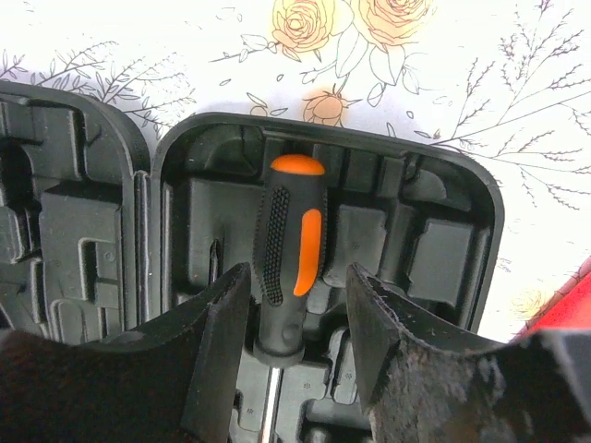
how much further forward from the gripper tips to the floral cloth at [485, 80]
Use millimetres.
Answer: 66
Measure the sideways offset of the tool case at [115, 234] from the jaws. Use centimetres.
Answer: 8.1 left
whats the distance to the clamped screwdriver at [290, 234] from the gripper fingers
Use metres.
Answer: 0.019
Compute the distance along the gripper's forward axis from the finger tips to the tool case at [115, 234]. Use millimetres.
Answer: 18
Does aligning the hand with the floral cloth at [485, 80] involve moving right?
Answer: Yep
